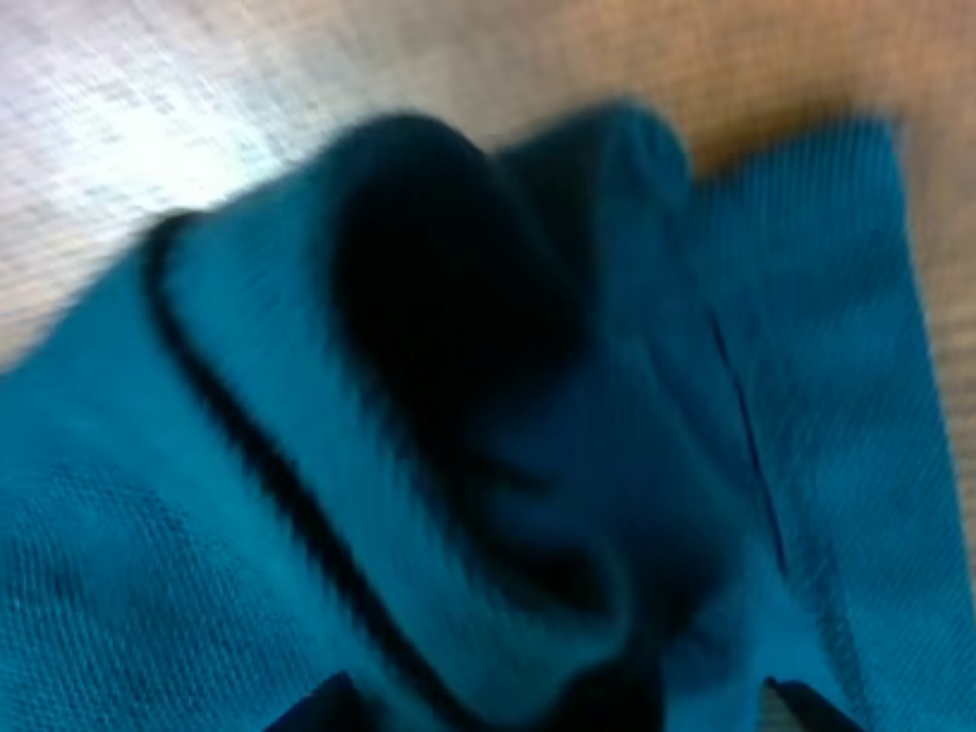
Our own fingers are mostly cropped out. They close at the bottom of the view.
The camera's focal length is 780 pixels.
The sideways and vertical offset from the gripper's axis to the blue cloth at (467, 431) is 1.4 cm left and 3.0 cm up.
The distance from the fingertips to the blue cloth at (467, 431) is 3.7 cm.
